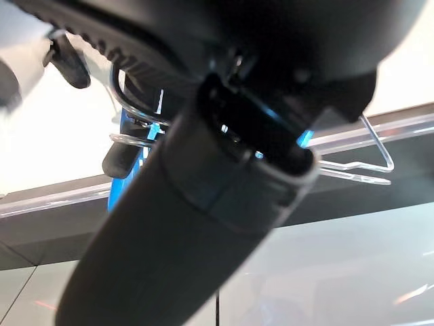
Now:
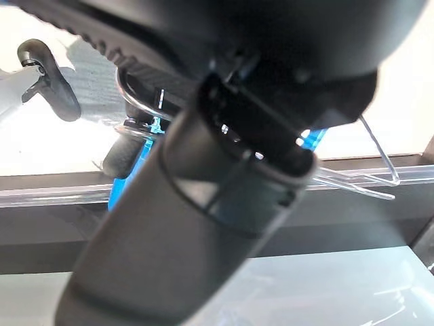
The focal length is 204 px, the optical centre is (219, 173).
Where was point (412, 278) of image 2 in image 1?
out of view
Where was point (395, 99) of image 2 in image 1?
[408, 39]
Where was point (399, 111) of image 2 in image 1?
[416, 51]
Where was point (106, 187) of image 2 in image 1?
hidden
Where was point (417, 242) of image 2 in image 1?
out of view
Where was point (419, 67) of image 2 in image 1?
out of view
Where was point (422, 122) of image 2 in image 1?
out of view
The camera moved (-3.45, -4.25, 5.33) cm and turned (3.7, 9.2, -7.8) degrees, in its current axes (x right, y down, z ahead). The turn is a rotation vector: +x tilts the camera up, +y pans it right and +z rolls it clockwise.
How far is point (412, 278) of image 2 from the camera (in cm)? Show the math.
In image 1: out of view, so can't triangulate
Depth by eye ≈ 61.4 cm
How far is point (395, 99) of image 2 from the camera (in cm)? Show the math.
In image 1: (408, 39)
Lens distortion: too large to triangulate
Depth by eye ≈ 50.9 cm
